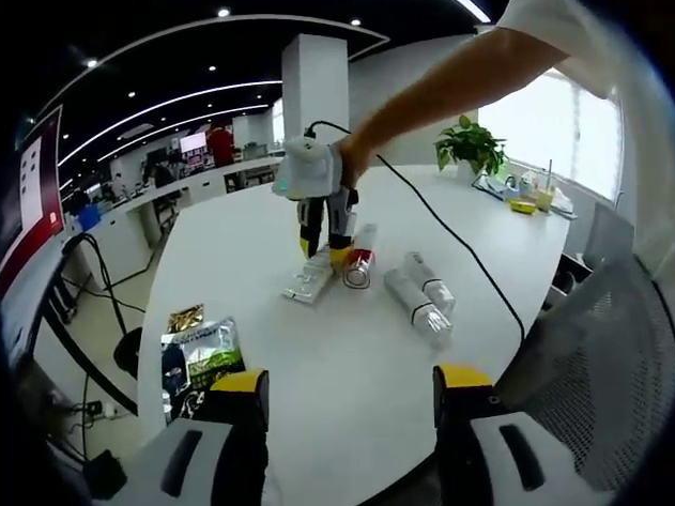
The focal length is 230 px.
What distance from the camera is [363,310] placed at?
282mm

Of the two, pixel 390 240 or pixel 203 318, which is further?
pixel 390 240

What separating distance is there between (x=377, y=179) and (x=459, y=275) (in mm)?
778

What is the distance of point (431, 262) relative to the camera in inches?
14.52

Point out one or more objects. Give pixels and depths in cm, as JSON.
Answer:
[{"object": "white pillar", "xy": [315, 88], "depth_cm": 227.3}, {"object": "potted plant", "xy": [472, 144], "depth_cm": 88.4}]

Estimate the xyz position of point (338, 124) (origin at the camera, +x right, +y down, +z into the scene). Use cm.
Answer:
(-0.5, -171.3, 267.0)

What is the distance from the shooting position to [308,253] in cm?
36.8

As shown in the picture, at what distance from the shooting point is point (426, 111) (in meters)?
0.233

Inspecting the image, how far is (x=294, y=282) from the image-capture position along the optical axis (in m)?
0.333

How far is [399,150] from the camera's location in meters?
2.976

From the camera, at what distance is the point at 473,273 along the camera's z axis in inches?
13.10

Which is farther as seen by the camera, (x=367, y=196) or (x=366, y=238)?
(x=367, y=196)

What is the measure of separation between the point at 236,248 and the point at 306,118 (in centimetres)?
258.1

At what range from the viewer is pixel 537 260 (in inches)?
13.88

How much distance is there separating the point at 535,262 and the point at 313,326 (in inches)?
18.31

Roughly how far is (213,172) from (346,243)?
279.4 cm

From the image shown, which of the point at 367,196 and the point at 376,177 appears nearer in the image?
the point at 367,196

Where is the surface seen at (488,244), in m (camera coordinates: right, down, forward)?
(0.333, -0.024, 0.421)
